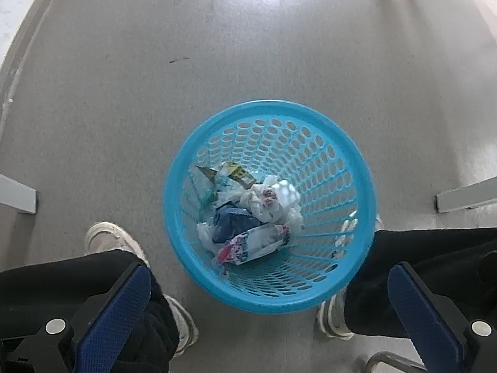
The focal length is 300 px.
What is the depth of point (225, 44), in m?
0.69
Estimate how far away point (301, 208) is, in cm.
57.1
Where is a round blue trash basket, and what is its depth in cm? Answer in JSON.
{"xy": [287, 139], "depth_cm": 46.3}
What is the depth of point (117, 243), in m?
0.47
